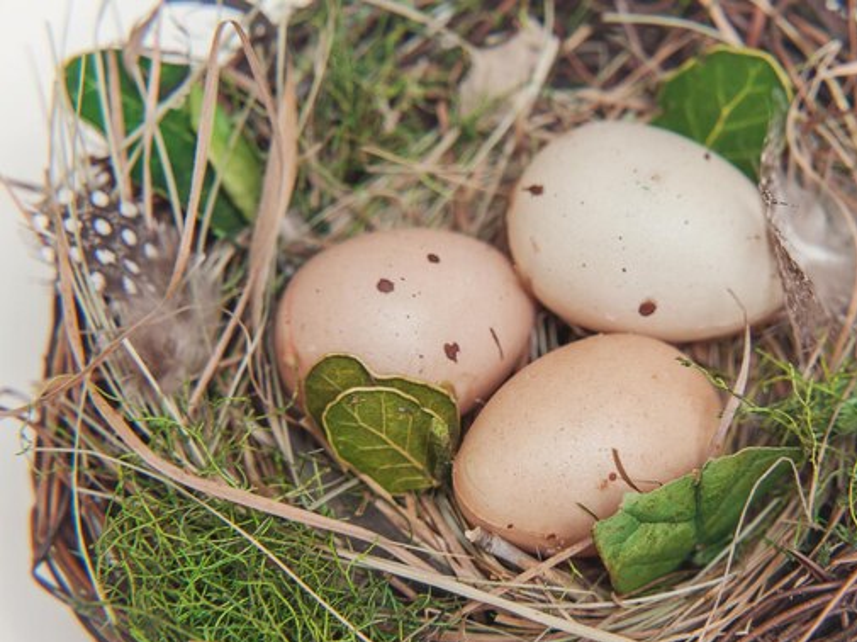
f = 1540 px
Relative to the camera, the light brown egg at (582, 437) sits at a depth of 29.2 cm.
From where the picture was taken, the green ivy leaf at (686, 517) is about 29.6 cm away.
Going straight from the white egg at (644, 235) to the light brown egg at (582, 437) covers 4.4 cm.
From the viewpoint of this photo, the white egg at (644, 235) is 30.6 cm away.
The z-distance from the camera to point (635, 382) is 29.7 cm.
